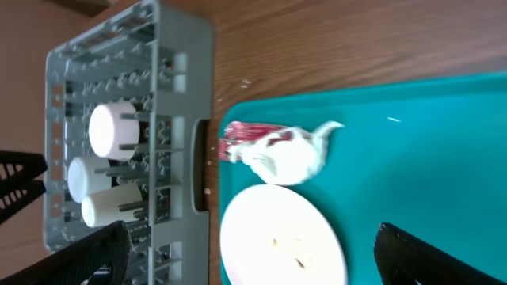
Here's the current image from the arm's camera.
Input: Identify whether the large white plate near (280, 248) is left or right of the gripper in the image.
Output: right
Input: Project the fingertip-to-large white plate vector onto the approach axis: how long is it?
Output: approximately 0.173 m
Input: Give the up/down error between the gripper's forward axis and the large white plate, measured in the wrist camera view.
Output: down: 0.194 m
